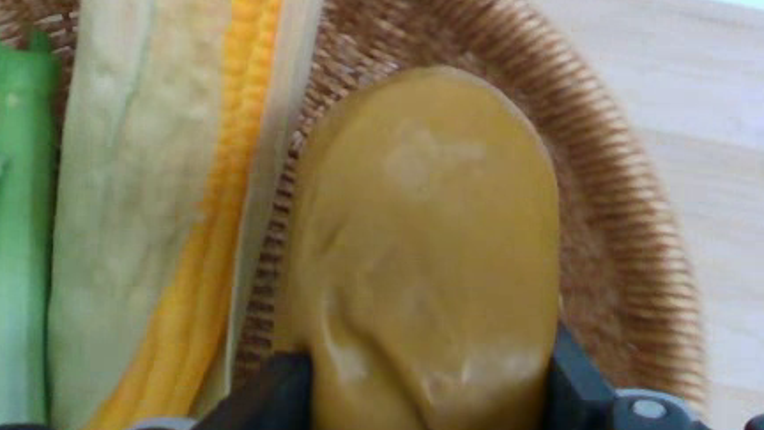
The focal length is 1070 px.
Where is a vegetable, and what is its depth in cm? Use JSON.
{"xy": [430, 287], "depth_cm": 17.1}
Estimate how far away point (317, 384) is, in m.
0.175
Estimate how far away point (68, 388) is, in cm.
24.8
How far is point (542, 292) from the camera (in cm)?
17.5
